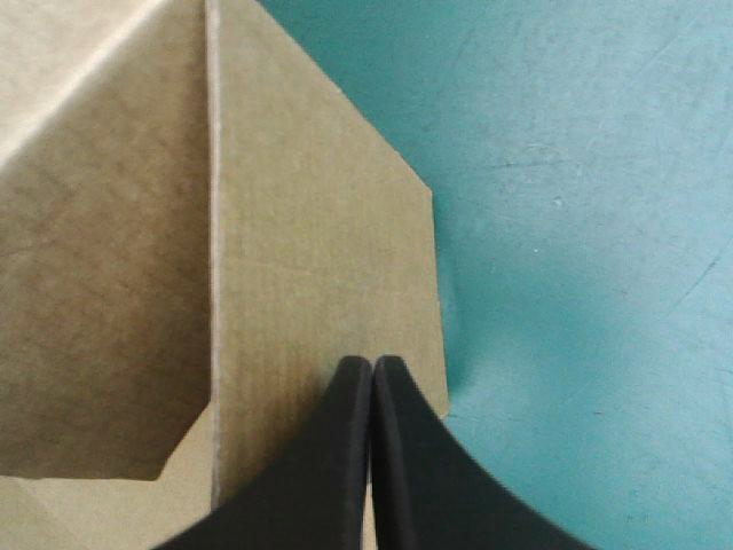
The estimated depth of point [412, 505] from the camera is 6.8 centimeters.
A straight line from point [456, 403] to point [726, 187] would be 15.3 centimeters long.
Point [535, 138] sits 26.6 centimeters from the camera.
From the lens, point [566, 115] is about 26.1 centimeters away.
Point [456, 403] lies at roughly 27.8 centimeters from the camera.
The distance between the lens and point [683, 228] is 24.7 centimeters.
